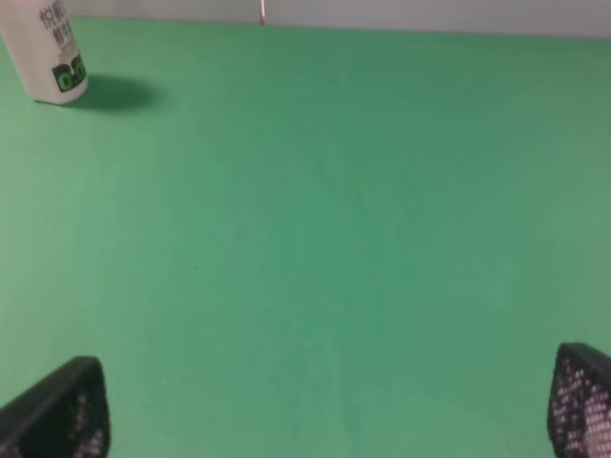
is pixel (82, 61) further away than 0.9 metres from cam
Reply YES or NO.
NO

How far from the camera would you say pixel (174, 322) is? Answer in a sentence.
I'd say 0.40 metres.

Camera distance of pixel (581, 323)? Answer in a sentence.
I'd estimate 0.41 metres.

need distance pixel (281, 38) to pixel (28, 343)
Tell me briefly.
Close to 0.41 metres.

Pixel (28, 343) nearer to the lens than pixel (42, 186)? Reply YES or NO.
YES

